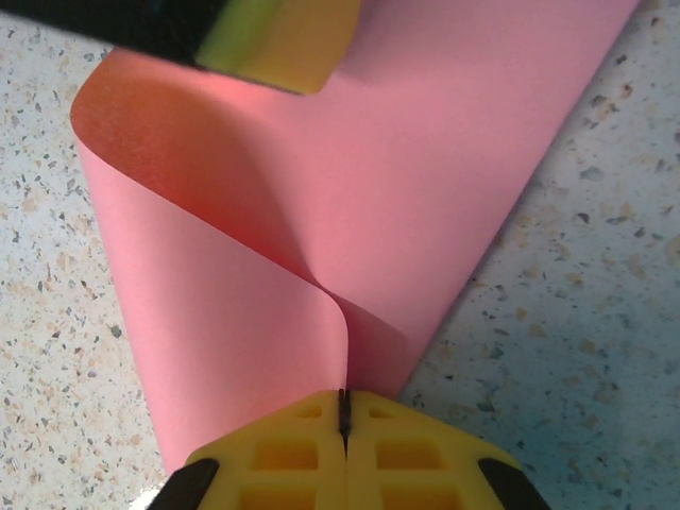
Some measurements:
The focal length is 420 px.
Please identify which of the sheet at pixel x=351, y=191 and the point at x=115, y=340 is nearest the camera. The sheet at pixel x=351, y=191.
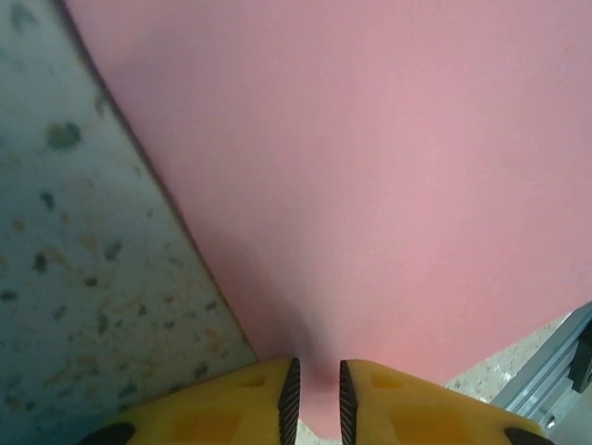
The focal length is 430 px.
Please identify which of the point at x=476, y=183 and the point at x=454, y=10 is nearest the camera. The point at x=454, y=10.
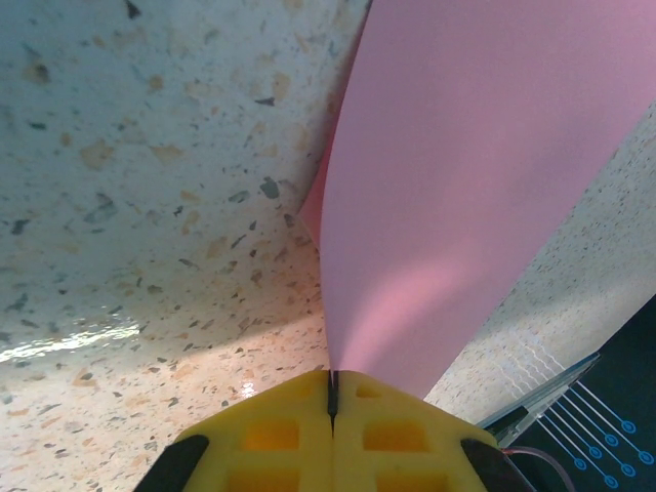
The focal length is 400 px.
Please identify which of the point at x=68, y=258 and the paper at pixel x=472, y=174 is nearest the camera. The point at x=68, y=258.
